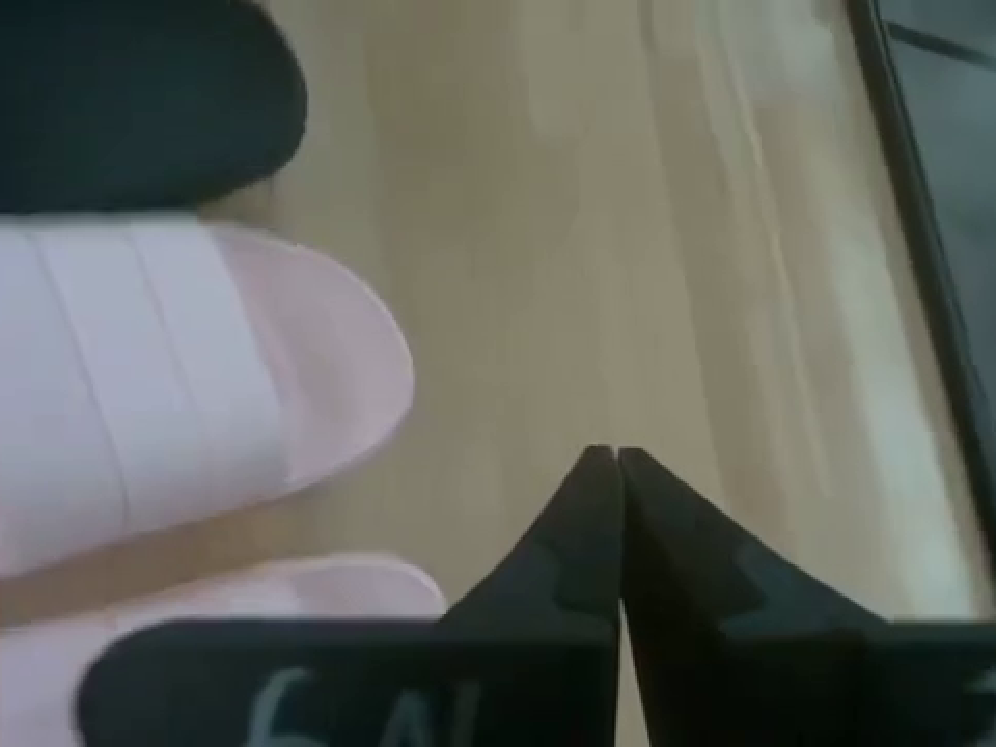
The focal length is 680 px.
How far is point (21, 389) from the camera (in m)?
0.158
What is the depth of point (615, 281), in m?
0.398
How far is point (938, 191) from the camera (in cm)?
234.1
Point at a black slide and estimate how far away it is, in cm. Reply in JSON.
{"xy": [90, 104], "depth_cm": 21.1}
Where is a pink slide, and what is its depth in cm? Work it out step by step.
Location: (154, 364)
Endpoints: (151, 216), (156, 529)
Apparent size = √((156 − 151)² + (529 − 216)²) = 313 px
Physical size ≈ 9.0 cm
Depth = focal length × physical size ÷ apparent size = 680 × 9.0 ÷ 313 = 19.6 cm
